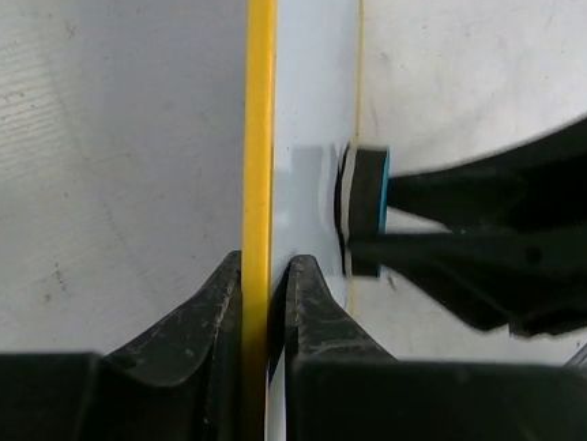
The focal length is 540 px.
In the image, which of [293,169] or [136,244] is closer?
[293,169]

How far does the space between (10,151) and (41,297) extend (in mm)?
64

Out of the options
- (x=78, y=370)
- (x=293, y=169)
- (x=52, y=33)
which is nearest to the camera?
(x=78, y=370)

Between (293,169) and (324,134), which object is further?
(324,134)

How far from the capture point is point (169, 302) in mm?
264

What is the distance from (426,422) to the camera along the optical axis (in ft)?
0.124

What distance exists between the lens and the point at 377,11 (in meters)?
0.320

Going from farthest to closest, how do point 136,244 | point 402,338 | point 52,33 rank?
1. point 402,338
2. point 136,244
3. point 52,33

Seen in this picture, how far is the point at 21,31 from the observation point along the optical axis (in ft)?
0.722

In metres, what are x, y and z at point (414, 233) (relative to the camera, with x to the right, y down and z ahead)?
(0.053, 0.005, 0.233)

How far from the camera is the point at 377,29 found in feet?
1.052

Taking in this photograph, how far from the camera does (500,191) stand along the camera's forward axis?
0.238 metres

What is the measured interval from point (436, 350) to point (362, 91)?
0.598ft

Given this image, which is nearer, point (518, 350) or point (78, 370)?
point (78, 370)

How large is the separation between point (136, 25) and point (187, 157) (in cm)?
6.6

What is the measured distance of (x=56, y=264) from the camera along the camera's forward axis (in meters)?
0.235

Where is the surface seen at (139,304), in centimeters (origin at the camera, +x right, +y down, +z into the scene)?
(-7.4, 4.0, 25.6)

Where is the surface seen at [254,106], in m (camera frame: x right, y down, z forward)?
(-0.008, -0.024, 0.114)

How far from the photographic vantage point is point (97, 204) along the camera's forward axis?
24.2 cm

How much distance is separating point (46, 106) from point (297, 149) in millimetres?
137

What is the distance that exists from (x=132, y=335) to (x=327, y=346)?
7.57 inches

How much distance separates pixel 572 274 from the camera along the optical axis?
20.0cm

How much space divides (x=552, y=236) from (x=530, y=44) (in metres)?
0.254
